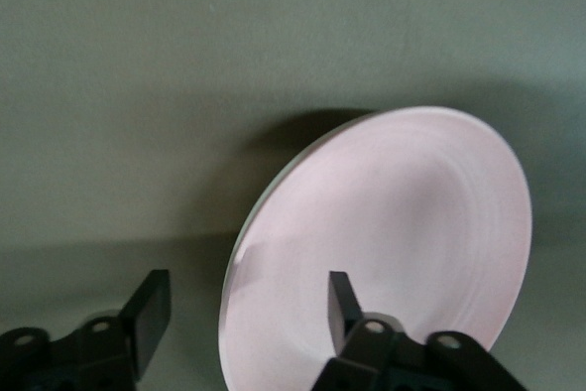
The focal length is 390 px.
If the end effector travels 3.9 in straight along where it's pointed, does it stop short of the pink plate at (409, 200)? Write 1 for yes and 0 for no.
0
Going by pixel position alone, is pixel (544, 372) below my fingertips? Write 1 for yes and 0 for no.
1.
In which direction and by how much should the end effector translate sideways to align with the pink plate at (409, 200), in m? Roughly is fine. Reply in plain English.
In the left-right direction, the pink plate at (409, 200) is displaced from the claw by 0.08 m to the right.
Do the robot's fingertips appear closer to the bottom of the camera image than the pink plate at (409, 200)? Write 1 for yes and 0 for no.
1.
